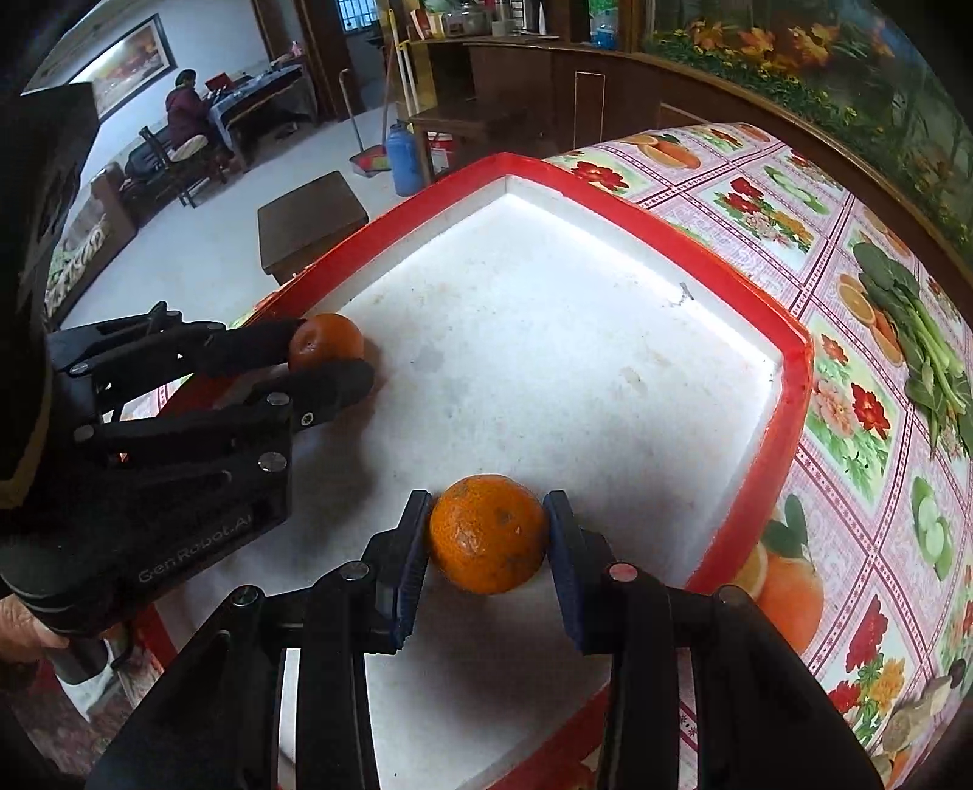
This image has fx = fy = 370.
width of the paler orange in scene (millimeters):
33
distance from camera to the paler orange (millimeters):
94
